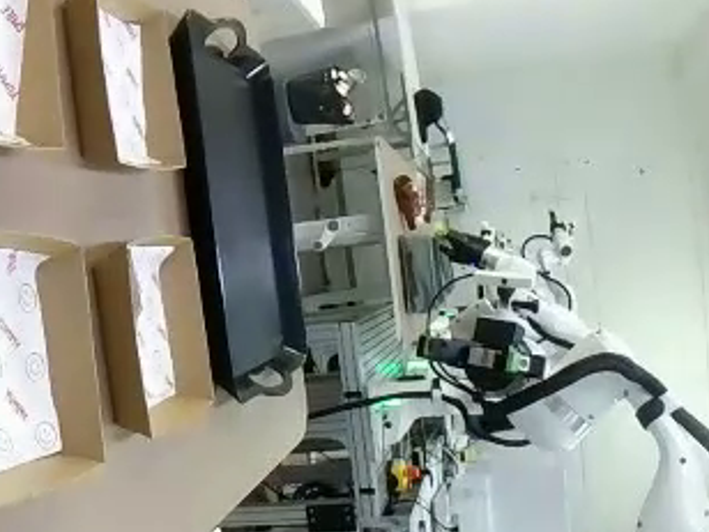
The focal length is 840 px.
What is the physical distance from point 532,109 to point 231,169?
3.96 m

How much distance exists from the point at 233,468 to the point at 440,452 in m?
2.15

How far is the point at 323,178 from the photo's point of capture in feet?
12.17

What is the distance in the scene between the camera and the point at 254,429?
0.88 m

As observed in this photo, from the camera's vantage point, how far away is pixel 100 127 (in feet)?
1.91

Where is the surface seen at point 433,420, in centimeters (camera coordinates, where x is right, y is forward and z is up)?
(27.9, 283.5, -52.7)

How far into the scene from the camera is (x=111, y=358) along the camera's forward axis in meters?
0.58

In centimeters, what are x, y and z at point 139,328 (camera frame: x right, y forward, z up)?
(-16.5, 62.5, -4.7)

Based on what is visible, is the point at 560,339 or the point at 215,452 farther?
the point at 560,339

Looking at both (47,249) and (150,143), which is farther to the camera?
(150,143)

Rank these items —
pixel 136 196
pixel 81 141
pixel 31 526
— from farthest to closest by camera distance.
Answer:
1. pixel 136 196
2. pixel 81 141
3. pixel 31 526

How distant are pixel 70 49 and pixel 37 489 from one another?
323 mm

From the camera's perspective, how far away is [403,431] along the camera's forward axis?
2654 millimetres

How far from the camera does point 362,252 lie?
276.3 centimetres

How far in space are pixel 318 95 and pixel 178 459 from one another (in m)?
2.76

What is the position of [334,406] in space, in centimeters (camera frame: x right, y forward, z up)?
(-5.3, 235.6, -40.0)

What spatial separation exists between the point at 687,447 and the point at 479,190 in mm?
3798

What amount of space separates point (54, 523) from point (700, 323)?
4.61m

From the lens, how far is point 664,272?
179.26 inches

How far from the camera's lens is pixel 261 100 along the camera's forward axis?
102.9 centimetres

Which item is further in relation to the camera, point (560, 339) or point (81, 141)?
point (560, 339)

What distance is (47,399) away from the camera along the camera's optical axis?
0.49 meters

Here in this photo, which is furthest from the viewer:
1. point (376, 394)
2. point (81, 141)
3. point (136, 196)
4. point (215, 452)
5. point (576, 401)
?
point (376, 394)
